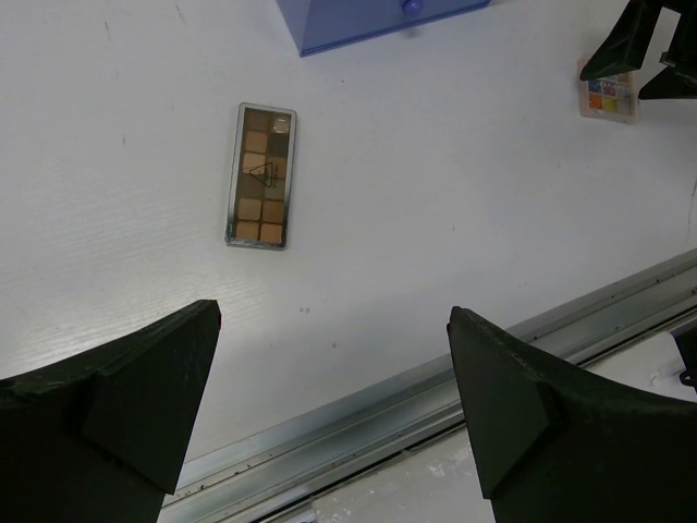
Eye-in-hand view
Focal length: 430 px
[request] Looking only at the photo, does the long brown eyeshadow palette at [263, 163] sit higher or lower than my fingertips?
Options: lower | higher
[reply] higher
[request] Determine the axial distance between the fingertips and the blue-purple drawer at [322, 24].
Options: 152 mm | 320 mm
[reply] 320 mm
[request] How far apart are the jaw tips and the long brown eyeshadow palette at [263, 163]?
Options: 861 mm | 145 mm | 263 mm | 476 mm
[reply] 263 mm
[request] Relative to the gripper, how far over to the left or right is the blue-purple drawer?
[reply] 19 mm to the left
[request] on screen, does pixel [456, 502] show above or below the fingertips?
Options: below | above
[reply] below
